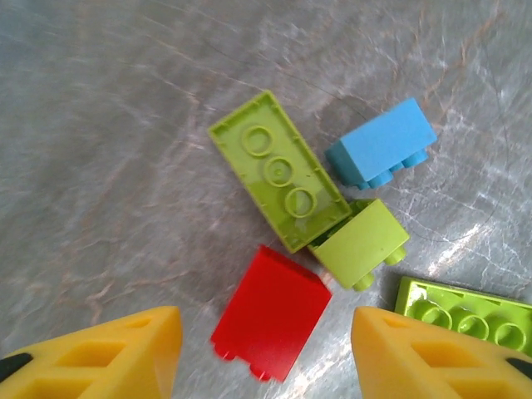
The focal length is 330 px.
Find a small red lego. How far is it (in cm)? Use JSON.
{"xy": [279, 301], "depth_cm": 11.9}
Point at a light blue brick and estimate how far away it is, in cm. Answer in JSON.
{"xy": [391, 143], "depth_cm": 12.1}
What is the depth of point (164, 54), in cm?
15.3
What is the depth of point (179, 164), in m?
0.152
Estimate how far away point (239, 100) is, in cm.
15.3
